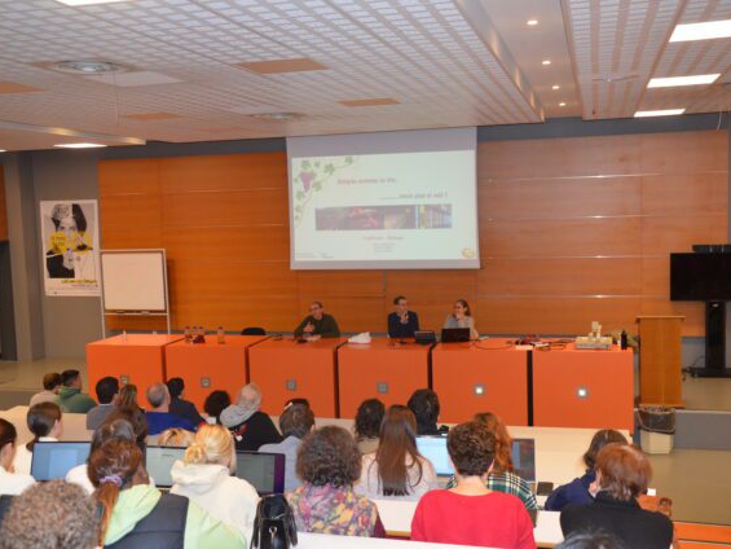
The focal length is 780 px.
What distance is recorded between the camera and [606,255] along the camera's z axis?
10.1 metres

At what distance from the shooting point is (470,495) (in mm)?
2965

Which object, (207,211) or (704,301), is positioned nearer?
(704,301)

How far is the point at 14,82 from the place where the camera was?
553cm

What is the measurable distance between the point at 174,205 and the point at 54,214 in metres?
2.08

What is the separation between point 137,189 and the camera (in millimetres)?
11664

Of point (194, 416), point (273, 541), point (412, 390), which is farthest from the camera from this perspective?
point (412, 390)

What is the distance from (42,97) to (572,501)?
5.03m

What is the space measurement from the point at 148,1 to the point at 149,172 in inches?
327

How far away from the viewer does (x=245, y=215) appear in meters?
11.3

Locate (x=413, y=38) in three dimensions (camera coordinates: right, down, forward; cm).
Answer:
(29, -141, 465)

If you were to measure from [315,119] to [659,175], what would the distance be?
453cm

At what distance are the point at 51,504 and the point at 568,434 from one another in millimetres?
5577

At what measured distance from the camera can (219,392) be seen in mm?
5977

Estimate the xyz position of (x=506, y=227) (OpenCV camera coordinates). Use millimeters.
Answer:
(1889, -633, 10465)

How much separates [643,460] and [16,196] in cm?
1119

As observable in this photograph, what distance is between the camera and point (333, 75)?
5728 mm

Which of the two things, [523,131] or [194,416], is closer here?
[194,416]

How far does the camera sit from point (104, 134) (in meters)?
8.92

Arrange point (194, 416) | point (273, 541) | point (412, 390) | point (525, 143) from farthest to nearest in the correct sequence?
point (525, 143), point (412, 390), point (194, 416), point (273, 541)

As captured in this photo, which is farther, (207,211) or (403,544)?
(207,211)

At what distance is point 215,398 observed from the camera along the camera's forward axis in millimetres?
5902

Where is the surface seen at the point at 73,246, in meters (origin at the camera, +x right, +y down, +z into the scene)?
(-4.58, -0.44, 12.13)
